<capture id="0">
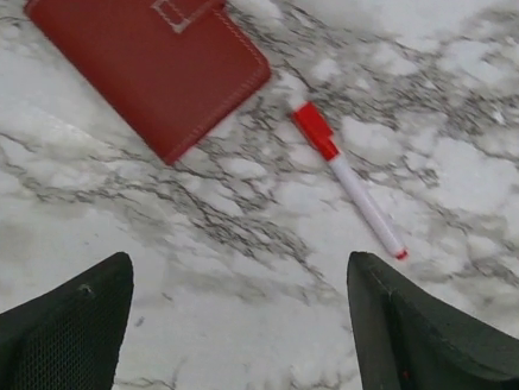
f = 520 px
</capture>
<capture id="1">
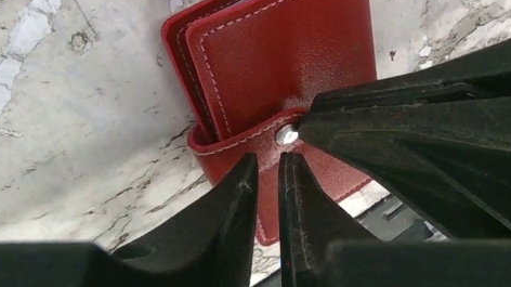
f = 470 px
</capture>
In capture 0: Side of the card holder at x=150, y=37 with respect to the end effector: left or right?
Going by the photo, left.
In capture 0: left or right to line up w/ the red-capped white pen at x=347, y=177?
Right, judging by the image.
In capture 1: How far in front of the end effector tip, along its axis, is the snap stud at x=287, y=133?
0.6 inches along the approach axis.
